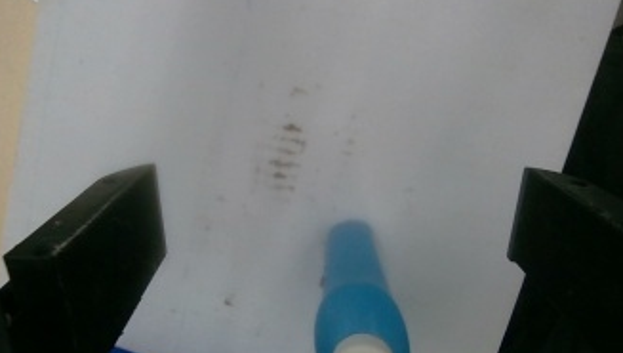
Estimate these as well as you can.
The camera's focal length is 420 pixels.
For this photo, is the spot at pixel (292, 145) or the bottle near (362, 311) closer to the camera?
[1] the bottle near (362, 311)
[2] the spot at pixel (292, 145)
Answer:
1
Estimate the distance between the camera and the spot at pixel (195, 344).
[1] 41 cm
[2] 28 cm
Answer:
1
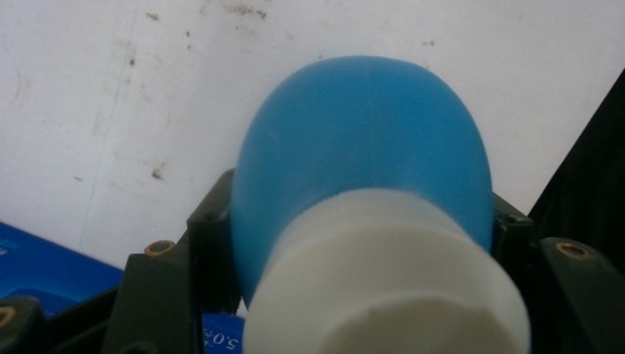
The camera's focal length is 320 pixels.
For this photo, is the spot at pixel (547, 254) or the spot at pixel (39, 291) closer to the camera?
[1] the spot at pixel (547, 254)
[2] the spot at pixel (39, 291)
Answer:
1
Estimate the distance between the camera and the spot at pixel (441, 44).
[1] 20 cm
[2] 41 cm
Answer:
1
